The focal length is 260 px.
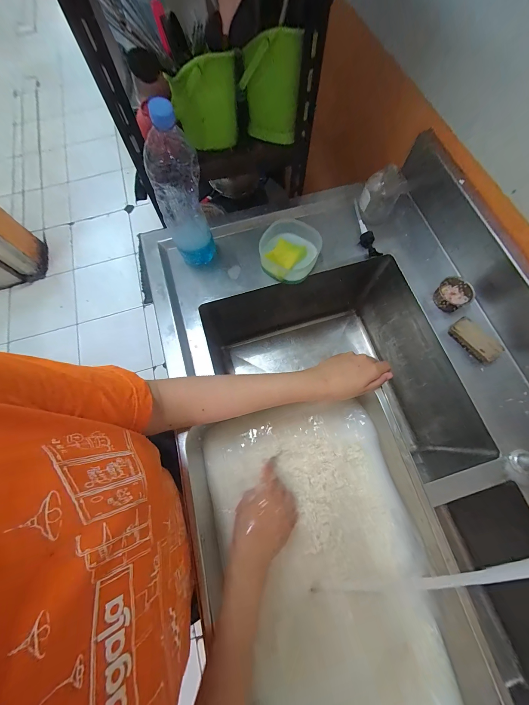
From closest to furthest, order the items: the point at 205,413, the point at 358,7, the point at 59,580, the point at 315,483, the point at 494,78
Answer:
the point at 59,580 < the point at 205,413 < the point at 315,483 < the point at 358,7 < the point at 494,78

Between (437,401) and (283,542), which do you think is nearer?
(283,542)

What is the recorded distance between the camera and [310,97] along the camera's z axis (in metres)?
0.52

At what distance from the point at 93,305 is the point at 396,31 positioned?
175.1 centimetres

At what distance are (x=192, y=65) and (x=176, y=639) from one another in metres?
0.78

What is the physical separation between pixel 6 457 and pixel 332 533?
43.0cm

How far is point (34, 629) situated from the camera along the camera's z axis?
0.15 metres

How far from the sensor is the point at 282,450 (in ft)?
1.46

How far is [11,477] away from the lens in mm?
173

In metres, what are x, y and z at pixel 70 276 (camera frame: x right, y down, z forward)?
(-1.190, -0.465, 1.608)

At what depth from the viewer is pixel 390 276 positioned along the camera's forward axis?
28.61 inches

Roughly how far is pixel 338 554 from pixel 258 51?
0.87 m

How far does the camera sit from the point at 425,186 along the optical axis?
0.70m

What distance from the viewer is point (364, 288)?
0.77 meters

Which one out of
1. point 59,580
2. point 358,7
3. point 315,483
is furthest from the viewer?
point 358,7

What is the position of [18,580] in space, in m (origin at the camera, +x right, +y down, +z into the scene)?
(-0.152, 0.141, 0.162)

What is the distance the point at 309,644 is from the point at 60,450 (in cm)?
44.4

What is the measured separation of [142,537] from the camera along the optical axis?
0.23 metres

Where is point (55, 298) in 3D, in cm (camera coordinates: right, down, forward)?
(-128.1, -33.1, 160.6)

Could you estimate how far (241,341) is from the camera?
875mm

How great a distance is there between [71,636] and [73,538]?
5.3 centimetres

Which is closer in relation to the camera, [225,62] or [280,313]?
[225,62]

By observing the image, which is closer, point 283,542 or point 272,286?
point 283,542
